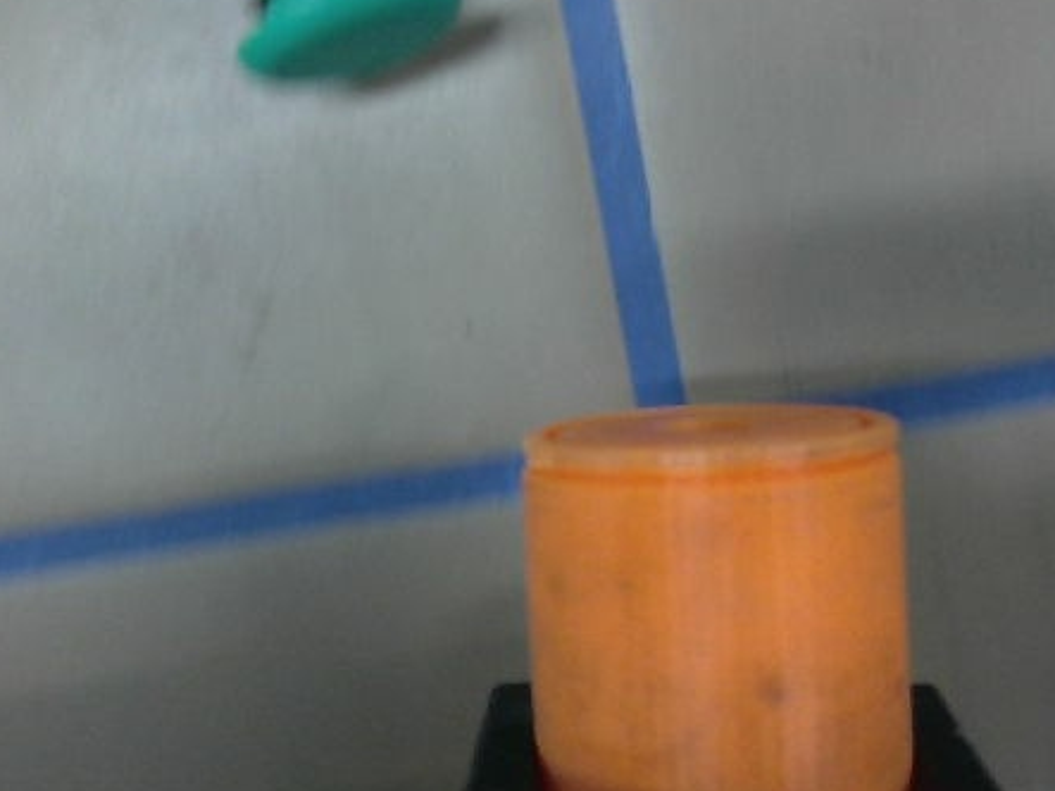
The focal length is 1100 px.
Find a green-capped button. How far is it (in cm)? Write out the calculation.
Location: (363, 13)
Edge pixels: (263, 16), (456, 16)
Apparent size = 456 - 263 = 193 px
True size ≈ 3.1 cm
Depth = focal length * true size / apparent size = 1100 * 3.1 / 193 = 17.7 cm
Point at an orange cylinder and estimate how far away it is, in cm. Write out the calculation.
Location: (722, 632)
Edge pixels: (534, 672), (906, 658)
Apparent size = sqrt((906 - 534)^2 + (672 - 658)^2) = 372 px
True size ≈ 4.3 cm
Depth = focal length * true size / apparent size = 1100 * 4.3 / 372 = 12.7 cm
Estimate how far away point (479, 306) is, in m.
0.22
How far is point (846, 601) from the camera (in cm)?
12.1
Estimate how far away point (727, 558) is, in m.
0.12
